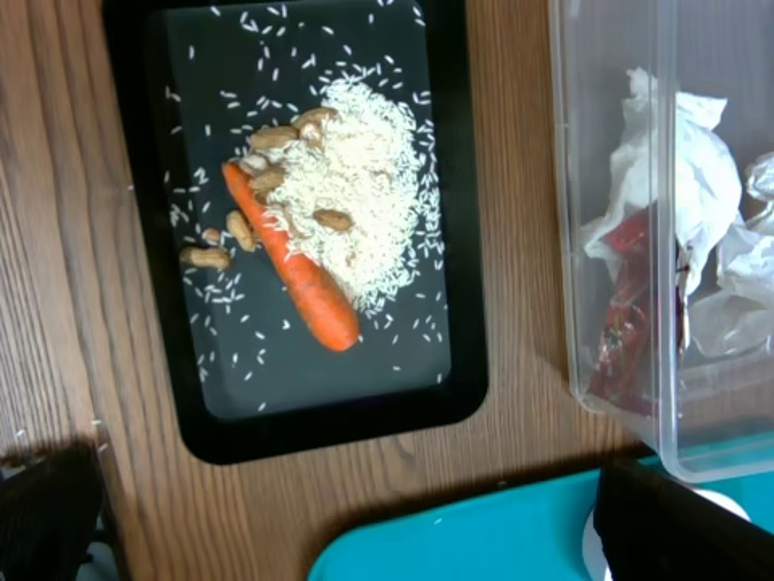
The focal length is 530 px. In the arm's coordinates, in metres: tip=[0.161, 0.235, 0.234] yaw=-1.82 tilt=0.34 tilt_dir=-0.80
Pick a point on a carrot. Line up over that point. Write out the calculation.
Carrot: pixel (324, 309)
Going straight down, the gripper lands at: (279, 284)
Offset right in the picture ≈ 0.025 m
Offset up in the picture ≈ -0.012 m
Picture right, in the arm's axes = (cos(yaw), sin(yaw)) = (cos(-1.82), sin(-1.82)) = (-0.247, -0.969)
Picture up, in the arm's axes = (-sin(yaw), cos(yaw)) = (0.969, -0.247)
Move = offset right * picture right + offset up * picture up = 0.025 * (-0.247, -0.969) + (-0.012) * (0.969, -0.247) = (-0.018, -0.021) m
Goal = tip + move = (0.161, 0.235) + (-0.018, -0.021) = (0.143, 0.214) m
Length of the move = sqrt((-0.018)^2 + (-0.021)^2) = 0.028 m
Lined up already (within 0.02 m)? 0.028 >= 0.02, so no
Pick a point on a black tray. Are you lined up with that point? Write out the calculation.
Black tray: pixel (321, 397)
Going straight down, the gripper lands at: (279, 284)
Offset right in the picture ≈ 0.026 m
Offset up in the picture ≈ -0.076 m
Picture right, in the arm's axes = (cos(yaw), sin(yaw)) = (cos(-1.82), sin(-1.82)) = (-0.247, -0.969)
Picture up, in the arm's axes = (-sin(yaw), cos(yaw)) = (0.969, -0.247)
Move = offset right * picture right + offset up * picture up = 0.026 * (-0.247, -0.969) + (-0.076) * (0.969, -0.247) = (-0.080, -0.006) m
Goal = tip + move = (0.161, 0.235) + (-0.080, -0.006) = (0.081, 0.229) m
Length of the move = sqrt((-0.080)^2 + (-0.006)^2) = 0.080 m
Lined up (within 0.02 m)? 0.080 >= 0.02, so no
